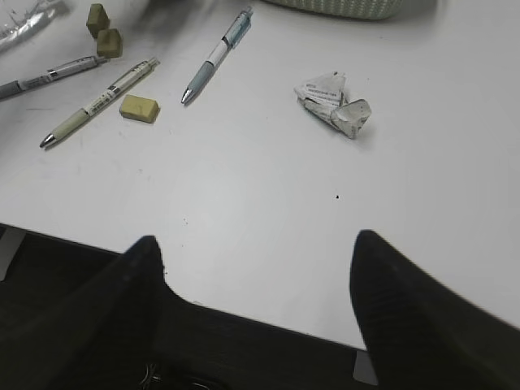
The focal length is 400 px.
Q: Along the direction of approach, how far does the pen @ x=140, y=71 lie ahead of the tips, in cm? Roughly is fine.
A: 33 cm
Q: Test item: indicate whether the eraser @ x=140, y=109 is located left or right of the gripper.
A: Left
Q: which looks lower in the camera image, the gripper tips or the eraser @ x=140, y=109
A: The gripper tips
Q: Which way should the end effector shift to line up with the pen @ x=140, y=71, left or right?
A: Left
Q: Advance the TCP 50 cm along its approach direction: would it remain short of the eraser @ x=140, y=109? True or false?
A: False
